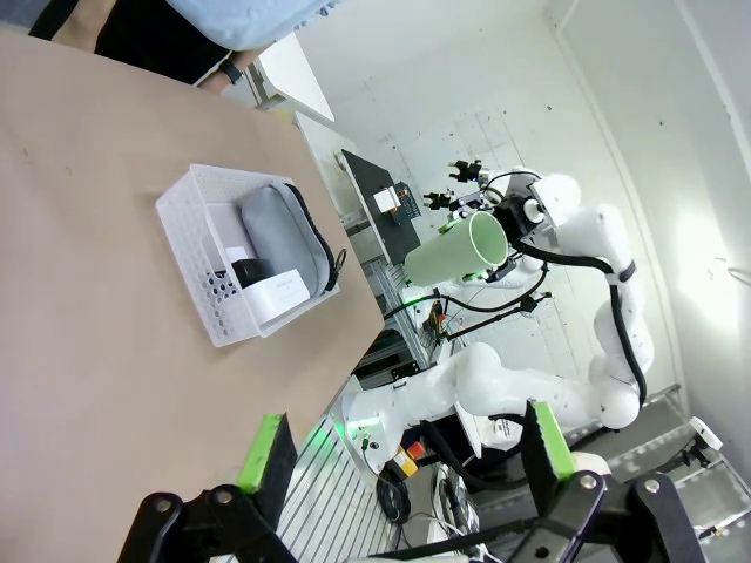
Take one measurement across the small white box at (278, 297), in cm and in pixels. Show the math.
Physical size ≈ 4.5 cm
Opposite edges: (269, 278), (285, 311)
Size in the image = √((285 − 269)² + (311 − 278)²) = 37 px
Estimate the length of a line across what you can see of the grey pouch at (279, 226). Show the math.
Physical size ≈ 19.5 cm
Opposite edges: (252, 191), (329, 289)
Size in the image = √((329 − 252)² + (289 − 191)²) = 125 px
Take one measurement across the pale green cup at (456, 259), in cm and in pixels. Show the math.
Physical size ≈ 7.2 cm
Opposite edges: (449, 231), (461, 276)
Size in the image = √((461 − 449)² + (276 − 231)²) = 47 px
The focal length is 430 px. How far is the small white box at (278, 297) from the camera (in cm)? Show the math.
Distance from the camera = focal length × physical size / size in the image = 430 × 4.5 / 37 = 52.3 cm
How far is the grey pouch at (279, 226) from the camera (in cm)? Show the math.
Distance from the camera = focal length × physical size / size in the image = 430 × 19.5 / 125 = 67.1 cm
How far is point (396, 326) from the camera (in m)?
2.226
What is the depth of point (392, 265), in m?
2.258
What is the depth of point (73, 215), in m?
0.337
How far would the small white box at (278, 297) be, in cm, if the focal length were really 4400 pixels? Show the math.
Distance from the camera = focal length × physical size / size in the image = 4400 × 4.5 / 37 = 535.1 cm
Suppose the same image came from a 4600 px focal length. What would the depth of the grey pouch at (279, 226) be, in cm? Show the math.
Distance from the camera = focal length × physical size / size in the image = 4600 × 19.5 / 125 = 717.6 cm
